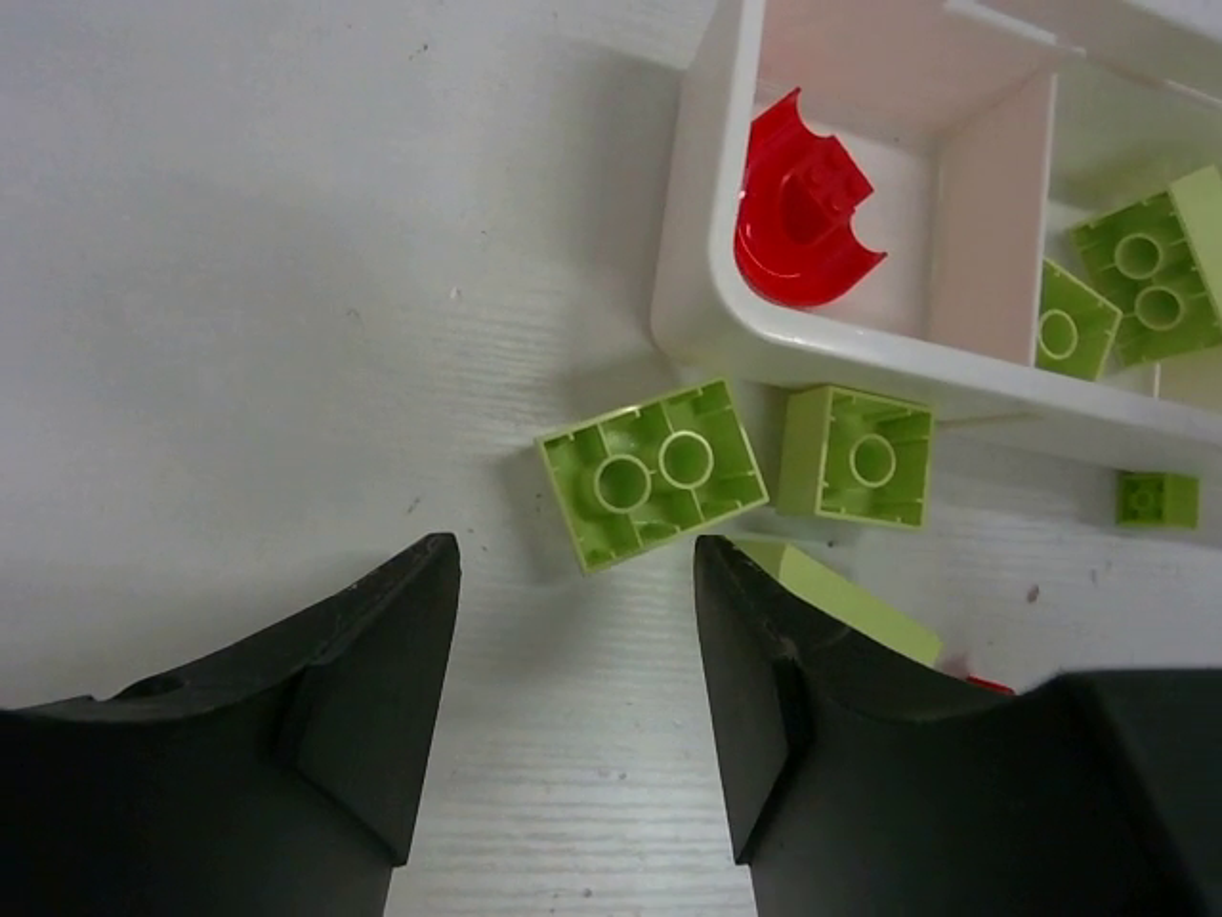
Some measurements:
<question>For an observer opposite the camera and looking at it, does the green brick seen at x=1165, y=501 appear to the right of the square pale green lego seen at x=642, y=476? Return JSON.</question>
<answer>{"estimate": "no"}</answer>
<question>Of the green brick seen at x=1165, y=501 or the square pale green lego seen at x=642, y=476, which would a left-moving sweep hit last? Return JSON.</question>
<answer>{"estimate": "the square pale green lego"}</answer>
